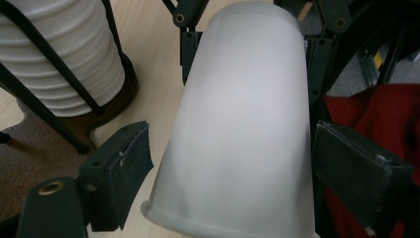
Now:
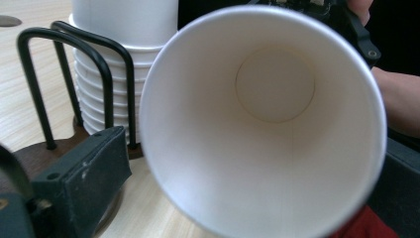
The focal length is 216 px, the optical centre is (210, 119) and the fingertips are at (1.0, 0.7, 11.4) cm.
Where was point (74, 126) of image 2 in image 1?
[20, 107]
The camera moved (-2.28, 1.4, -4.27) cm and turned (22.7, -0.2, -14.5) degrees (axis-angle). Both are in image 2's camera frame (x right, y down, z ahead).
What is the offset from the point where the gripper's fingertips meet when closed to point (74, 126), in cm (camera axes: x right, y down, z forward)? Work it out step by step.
Match in image 1: (20, 107)
Lens distortion: small
With the camera's turn undone = (20, 107) rotated by (-22.7, 0.2, 14.5) degrees = (17, 145)
Shift in x = 17 - 74 = -57 px
Pixels from centre = 17 - 210 = -193 px
Depth = (focal length · move right - pixels from centre · move ahead) / shift = (216 · (-2.28) - (-193) · (-4.27)) / (-57) = (-492.48 - 824.11) / (-57) = -1316.59 / (-57) = 23.1 cm
Right of the camera = (x - centre x) · depth / focal length = (74 - 210) · 23.1 / 216 = -14.5 cm
Down from the camera = (y - centre y) · depth / focal length = (126 - 119) · 23.1 / 216 = 0.7 cm
From the fingertips = (right, down, depth) - fingertips = (-14.5, 0.7, 23.1) - (1.0, 0.7, 11.4) = (-15.5, 0.0, 11.7) cm
Between the fingers? no
